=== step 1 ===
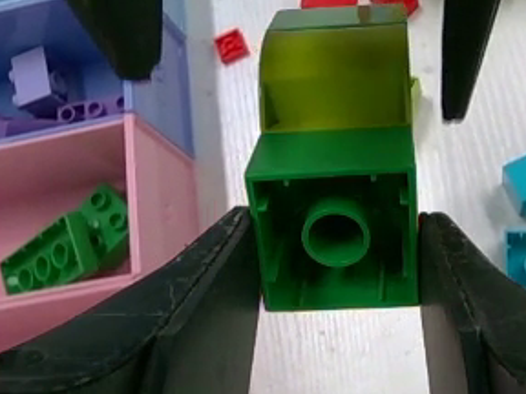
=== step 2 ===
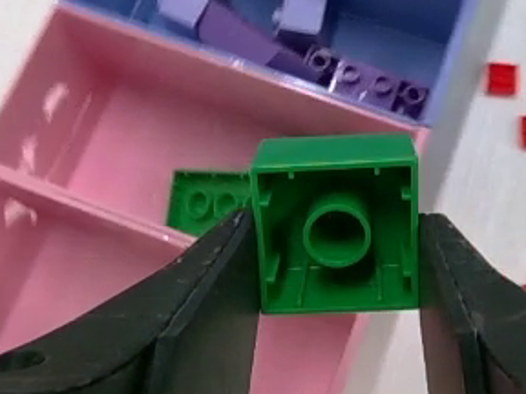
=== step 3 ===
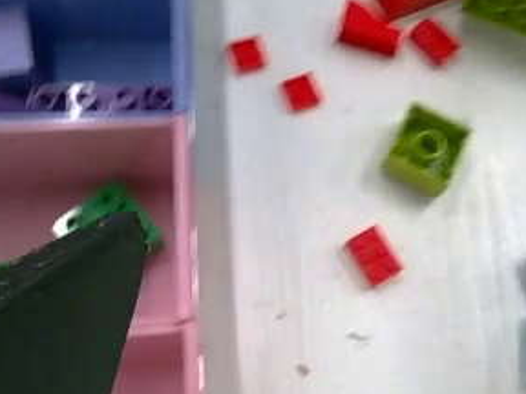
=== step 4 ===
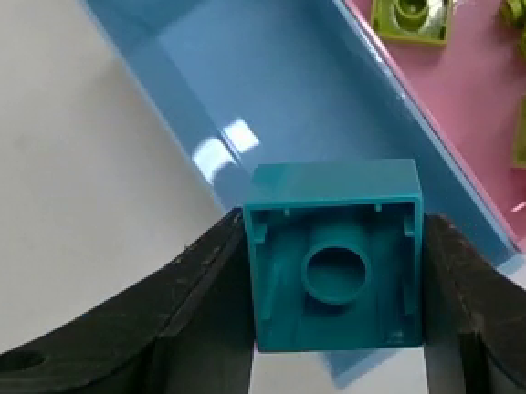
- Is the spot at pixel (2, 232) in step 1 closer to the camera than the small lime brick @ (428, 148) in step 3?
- no
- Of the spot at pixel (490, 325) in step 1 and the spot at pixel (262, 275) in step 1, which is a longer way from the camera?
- the spot at pixel (262, 275) in step 1
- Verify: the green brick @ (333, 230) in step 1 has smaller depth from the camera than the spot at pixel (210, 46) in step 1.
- yes
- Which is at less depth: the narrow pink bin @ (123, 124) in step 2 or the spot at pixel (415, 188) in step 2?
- the spot at pixel (415, 188) in step 2
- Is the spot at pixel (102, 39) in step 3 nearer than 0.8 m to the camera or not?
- yes
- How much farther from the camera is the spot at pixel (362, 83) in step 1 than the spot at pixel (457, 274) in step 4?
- 0.043 m
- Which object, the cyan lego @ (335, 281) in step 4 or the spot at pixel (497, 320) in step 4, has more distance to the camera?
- the cyan lego @ (335, 281) in step 4
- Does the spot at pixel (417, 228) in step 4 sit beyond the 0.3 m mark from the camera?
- no
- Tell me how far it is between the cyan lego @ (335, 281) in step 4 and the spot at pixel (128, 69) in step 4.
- around 0.144 m
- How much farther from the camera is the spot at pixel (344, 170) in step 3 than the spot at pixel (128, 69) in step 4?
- 0.088 m
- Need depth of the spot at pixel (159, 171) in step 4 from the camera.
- around 0.321 m
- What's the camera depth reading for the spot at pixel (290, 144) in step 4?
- around 0.307 m
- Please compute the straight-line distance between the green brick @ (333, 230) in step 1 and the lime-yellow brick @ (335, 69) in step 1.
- around 0.033 m
